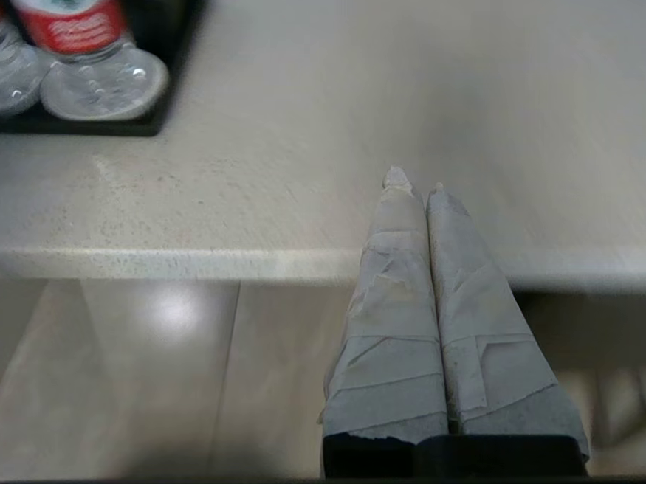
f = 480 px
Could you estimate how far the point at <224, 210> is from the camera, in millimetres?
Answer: 357
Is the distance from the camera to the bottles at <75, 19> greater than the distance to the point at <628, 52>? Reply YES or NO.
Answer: NO
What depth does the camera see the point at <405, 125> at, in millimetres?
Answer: 395
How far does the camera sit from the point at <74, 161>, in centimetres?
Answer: 39.4
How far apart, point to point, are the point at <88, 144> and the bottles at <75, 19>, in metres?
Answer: 0.093
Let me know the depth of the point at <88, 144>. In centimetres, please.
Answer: 40.5
